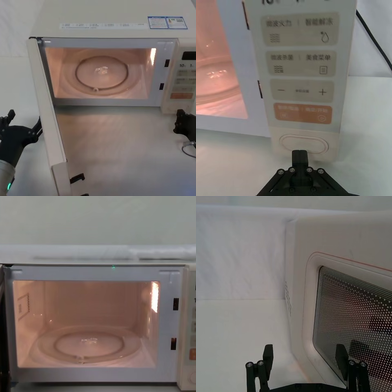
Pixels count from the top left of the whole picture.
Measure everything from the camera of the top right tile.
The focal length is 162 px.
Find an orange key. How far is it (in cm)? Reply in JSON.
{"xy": [302, 114], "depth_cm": 16.3}
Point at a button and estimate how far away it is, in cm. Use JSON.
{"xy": [303, 143], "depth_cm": 18.7}
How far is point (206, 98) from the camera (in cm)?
27.2
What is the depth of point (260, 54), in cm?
13.7
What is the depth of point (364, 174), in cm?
20.0
